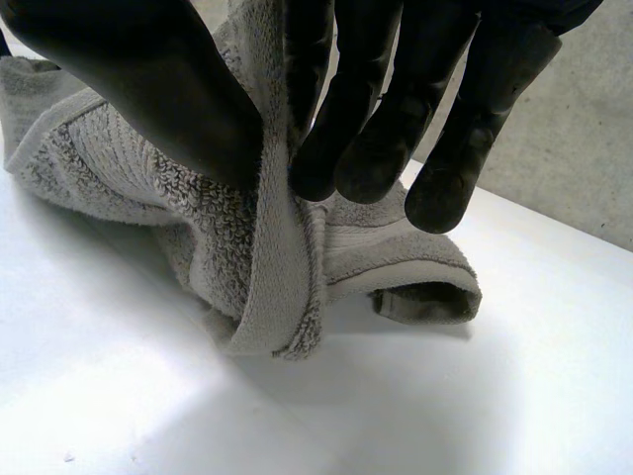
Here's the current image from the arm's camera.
The point at column 385, row 391 lies at roughly 0.187 m from the camera.
Out of the point at column 583, row 196 and the point at column 303, row 404, the one further from the camera is the point at column 583, row 196.
The depth of the point at column 497, row 355 is 0.228 m.
A straight line from the point at column 536, row 431 to the point at column 303, row 404 would be 0.115 m long.
